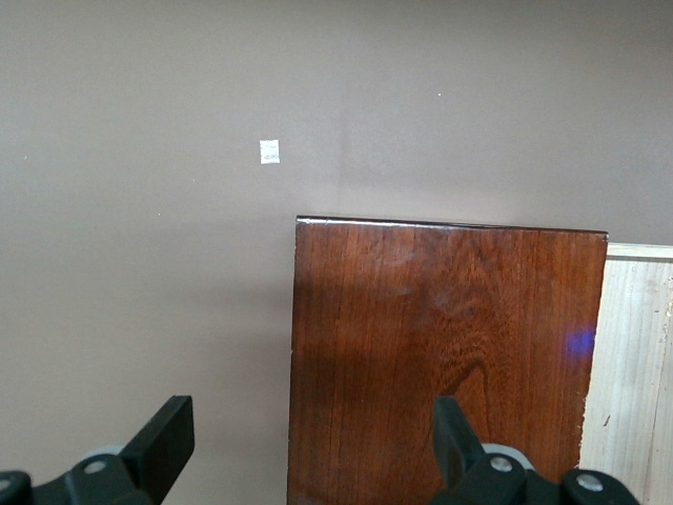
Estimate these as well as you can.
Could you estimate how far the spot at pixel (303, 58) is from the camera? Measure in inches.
about 20.2 in

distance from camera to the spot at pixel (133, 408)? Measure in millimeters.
about 564 mm

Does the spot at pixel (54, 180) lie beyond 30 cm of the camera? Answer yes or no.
yes

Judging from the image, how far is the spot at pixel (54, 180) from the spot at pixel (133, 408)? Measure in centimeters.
about 32.5 cm

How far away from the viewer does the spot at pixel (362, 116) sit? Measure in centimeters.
about 52.3 cm

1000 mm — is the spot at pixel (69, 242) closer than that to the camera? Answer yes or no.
yes

